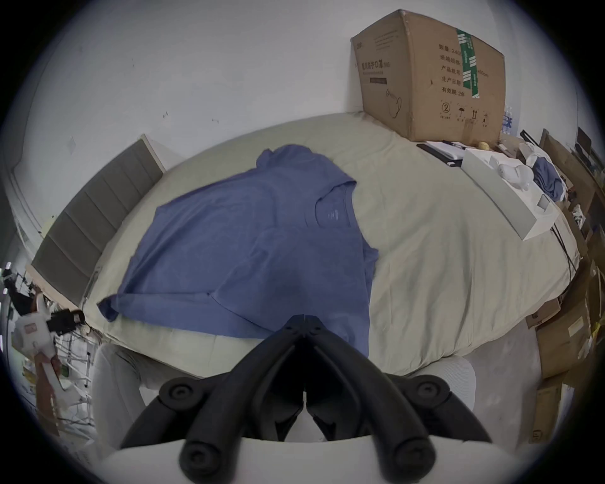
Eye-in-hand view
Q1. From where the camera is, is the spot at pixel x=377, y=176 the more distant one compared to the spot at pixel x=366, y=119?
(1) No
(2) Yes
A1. 1

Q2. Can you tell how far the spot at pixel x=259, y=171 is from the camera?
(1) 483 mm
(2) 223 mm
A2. 1

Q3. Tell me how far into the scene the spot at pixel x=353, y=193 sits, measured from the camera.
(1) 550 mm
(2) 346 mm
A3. 2

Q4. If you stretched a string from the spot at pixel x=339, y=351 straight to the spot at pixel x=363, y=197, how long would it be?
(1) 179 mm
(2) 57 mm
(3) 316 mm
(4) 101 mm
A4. 3

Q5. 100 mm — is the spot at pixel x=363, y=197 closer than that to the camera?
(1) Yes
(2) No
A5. 2

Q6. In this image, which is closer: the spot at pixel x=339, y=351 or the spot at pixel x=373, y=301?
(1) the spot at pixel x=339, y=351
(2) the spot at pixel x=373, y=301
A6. 1

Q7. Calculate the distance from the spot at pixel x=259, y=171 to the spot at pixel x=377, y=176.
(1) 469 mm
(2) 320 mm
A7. 2

